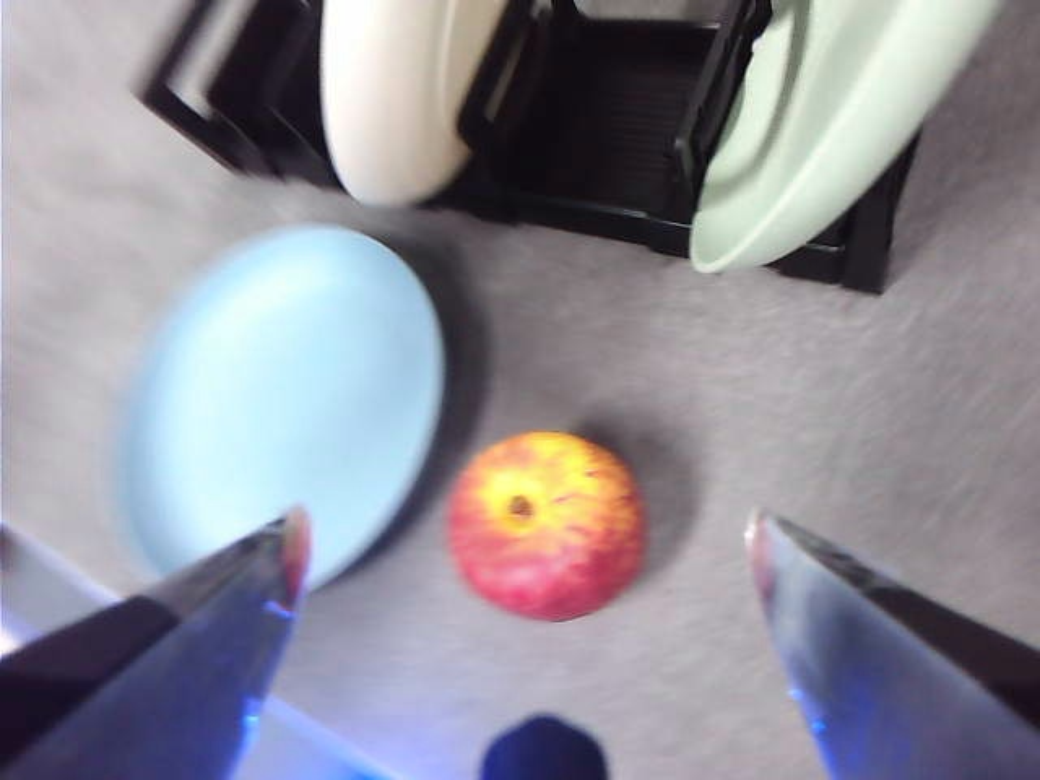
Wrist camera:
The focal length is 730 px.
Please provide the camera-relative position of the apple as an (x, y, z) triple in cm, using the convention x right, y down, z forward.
0.4, 4.2, 25.6
